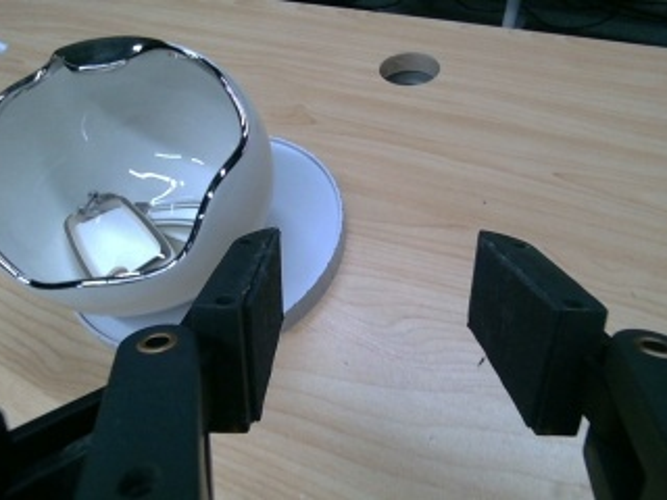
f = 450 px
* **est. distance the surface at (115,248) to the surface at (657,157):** 33.1 centimetres
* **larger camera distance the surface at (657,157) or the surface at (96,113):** the surface at (657,157)
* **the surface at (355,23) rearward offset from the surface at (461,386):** 21.1 centimetres
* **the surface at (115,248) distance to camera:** 23.5 centimetres
